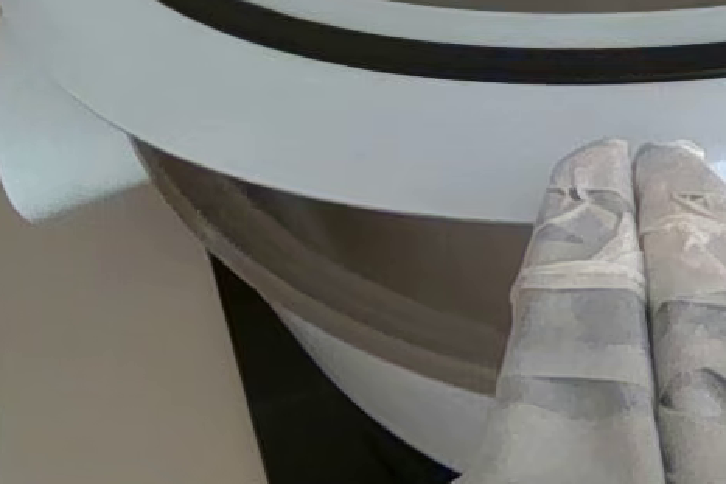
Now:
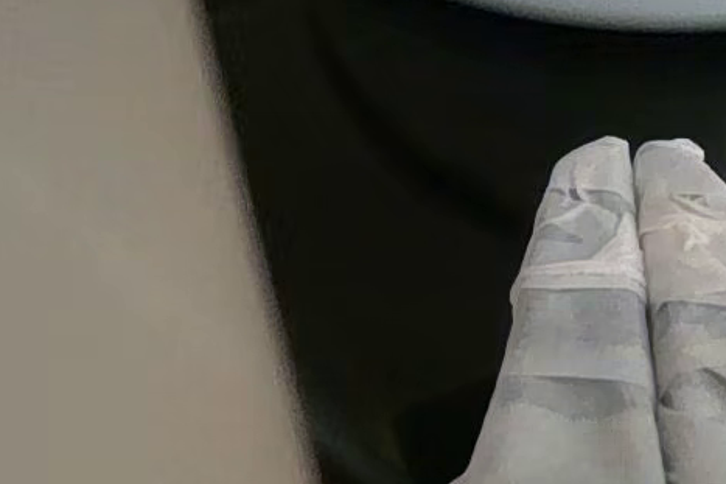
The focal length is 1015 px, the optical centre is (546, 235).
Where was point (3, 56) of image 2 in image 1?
out of view
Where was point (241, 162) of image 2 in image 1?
out of view
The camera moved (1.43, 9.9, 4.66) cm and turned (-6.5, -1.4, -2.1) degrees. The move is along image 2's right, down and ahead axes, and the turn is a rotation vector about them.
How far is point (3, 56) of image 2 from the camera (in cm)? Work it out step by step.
Same point in image 1: out of view, so can't triangulate
Depth by eye ≈ 27.9 cm
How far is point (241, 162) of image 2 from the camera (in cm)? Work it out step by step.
Same point in image 1: out of view, so can't triangulate
Depth by eye ≈ 25.4 cm
